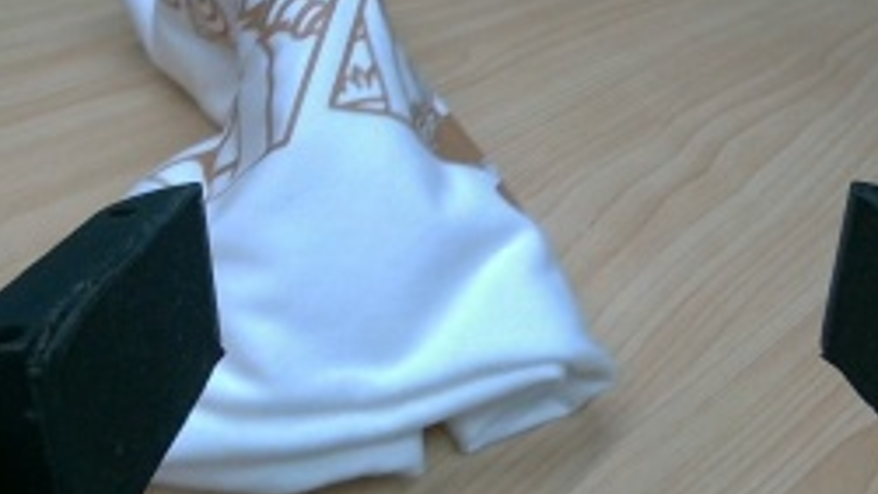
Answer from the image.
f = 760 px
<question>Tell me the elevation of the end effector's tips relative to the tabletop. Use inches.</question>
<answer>4.0</answer>
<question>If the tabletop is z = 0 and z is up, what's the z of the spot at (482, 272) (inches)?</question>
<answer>1.5</answer>
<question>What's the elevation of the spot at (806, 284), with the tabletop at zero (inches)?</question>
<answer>0.0</answer>
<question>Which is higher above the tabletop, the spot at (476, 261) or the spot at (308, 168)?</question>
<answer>spot at (308, 168)</answer>
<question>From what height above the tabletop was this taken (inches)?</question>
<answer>7.2</answer>
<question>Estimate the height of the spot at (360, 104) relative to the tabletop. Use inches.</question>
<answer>2.7</answer>
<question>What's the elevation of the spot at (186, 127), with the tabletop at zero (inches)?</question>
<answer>0.0</answer>
